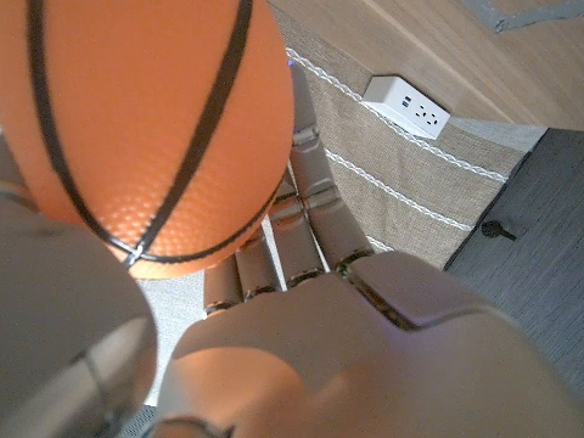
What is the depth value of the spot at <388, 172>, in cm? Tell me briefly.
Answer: 53.9cm.
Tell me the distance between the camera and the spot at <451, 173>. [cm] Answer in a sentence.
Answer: It's about 56.3cm away.
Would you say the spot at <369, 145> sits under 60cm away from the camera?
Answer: yes
